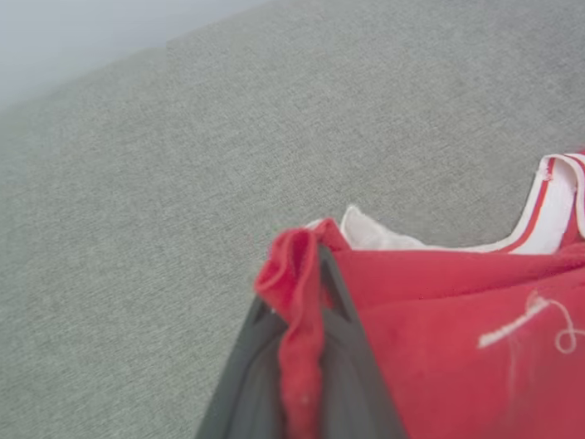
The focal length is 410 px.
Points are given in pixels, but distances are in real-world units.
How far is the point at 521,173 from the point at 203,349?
0.208 meters

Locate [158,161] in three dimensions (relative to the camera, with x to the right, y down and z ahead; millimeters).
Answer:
(-89, -39, 278)

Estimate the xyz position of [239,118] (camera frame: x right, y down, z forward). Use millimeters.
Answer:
(-37, -71, 290)

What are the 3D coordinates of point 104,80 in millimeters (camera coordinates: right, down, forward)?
(-156, -116, 351)

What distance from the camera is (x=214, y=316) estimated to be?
21.5 centimetres

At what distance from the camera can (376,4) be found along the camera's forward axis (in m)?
0.351

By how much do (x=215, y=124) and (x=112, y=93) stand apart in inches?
4.14

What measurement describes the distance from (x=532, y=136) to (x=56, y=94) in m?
0.371

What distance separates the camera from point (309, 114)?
0.283 metres

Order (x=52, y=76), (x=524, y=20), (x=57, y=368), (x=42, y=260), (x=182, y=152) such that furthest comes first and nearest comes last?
(x=52, y=76) > (x=524, y=20) > (x=182, y=152) > (x=42, y=260) > (x=57, y=368)

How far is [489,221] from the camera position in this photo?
0.224m

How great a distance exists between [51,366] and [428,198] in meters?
0.223

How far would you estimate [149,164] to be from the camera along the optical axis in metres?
0.277

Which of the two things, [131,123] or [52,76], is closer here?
[131,123]

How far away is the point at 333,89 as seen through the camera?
0.965ft

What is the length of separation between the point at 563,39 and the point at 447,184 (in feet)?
0.568

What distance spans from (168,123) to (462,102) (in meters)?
0.207

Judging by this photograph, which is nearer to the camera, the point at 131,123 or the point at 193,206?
the point at 193,206

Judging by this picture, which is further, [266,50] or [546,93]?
[266,50]

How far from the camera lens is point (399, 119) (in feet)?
0.888

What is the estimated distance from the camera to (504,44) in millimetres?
298

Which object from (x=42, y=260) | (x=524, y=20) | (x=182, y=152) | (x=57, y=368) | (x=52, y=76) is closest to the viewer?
(x=57, y=368)

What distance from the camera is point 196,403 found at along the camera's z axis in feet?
0.637
